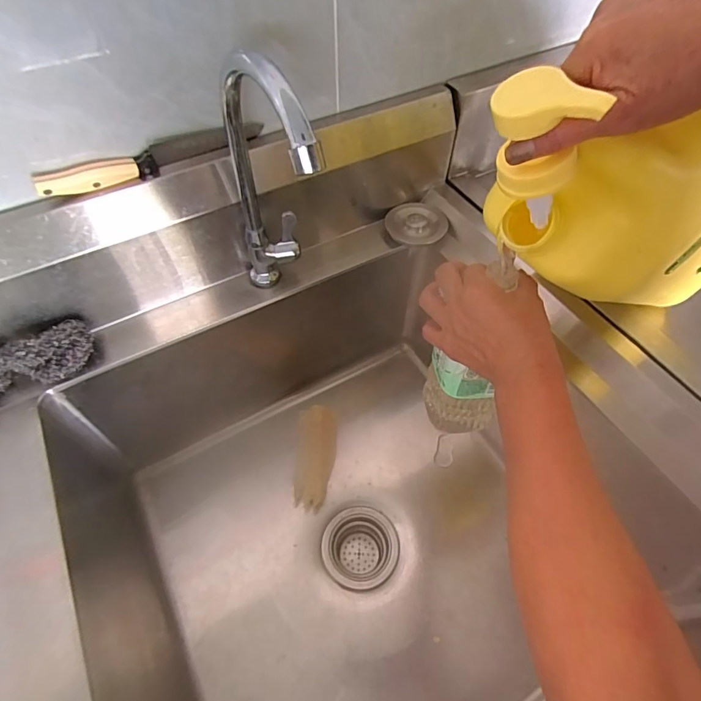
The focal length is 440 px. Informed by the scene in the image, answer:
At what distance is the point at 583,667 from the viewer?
0.675 ft

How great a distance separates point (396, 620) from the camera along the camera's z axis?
1.872 feet

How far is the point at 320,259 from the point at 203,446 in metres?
0.35

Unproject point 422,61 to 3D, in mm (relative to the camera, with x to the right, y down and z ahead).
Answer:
(89, -358, 542)

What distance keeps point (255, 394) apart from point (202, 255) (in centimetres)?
24.7

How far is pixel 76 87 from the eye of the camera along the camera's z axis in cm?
38.3

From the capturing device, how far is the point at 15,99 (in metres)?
0.37

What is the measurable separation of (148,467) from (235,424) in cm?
14.0

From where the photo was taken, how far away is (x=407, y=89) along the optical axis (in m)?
0.55

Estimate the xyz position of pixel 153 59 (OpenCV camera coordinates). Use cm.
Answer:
(-18.0, -26.6, 40.0)

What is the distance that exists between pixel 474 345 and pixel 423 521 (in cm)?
39.8

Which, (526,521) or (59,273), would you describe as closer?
(526,521)

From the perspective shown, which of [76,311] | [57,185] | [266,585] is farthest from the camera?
[266,585]

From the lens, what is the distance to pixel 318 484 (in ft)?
2.16

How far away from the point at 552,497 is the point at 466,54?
0.56 metres

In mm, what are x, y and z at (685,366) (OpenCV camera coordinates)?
(365, 18, 477)

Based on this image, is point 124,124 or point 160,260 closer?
point 124,124

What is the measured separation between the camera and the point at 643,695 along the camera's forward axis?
19.3 centimetres

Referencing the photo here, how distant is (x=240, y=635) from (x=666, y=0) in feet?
2.30

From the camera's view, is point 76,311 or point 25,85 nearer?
point 25,85

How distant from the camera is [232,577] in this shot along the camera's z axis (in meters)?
0.59

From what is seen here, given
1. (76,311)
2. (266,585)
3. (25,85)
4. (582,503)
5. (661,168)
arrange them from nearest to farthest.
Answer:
(582,503), (661,168), (25,85), (76,311), (266,585)

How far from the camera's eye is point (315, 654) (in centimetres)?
54.9
